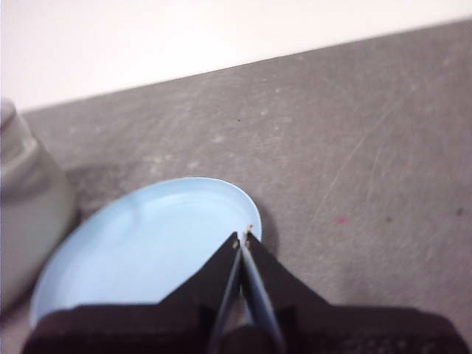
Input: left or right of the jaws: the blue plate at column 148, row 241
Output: left
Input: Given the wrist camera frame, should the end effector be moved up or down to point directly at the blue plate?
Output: down
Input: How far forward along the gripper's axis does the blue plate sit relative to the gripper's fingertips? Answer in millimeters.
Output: 170 millimeters
